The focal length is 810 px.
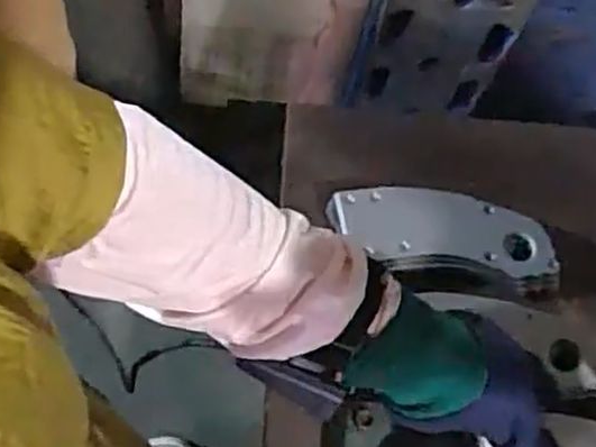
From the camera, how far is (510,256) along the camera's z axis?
2.122 ft

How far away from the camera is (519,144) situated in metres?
0.729

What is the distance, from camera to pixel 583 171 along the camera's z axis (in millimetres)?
716

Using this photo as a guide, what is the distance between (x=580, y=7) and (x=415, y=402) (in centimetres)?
69.5

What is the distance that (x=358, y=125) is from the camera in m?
0.740

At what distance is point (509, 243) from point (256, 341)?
290 mm

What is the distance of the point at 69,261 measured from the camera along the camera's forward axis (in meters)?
0.404

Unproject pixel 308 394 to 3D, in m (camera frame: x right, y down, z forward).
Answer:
(0.006, 0.103, 0.488)

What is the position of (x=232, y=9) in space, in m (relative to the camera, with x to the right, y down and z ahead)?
(-0.095, -0.313, 1.180)

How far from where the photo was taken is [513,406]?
43.7 centimetres

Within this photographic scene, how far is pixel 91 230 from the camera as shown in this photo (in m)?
0.388

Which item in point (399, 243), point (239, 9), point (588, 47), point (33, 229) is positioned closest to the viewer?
point (33, 229)

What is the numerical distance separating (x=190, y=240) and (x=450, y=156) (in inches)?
15.45

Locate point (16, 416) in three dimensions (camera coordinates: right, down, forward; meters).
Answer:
(-0.089, 0.061, 0.253)

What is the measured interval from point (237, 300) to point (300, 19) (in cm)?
82.7

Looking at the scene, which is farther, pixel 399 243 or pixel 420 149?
pixel 420 149

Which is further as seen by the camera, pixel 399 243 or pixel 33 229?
pixel 399 243

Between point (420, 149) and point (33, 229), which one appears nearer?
point (33, 229)

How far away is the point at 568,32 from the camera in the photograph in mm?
1038

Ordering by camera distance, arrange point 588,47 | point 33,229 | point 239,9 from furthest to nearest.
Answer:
point 239,9, point 588,47, point 33,229

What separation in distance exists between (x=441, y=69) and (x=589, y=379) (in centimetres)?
43.7

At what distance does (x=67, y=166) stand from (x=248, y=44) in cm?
93.6

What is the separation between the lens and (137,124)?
401mm
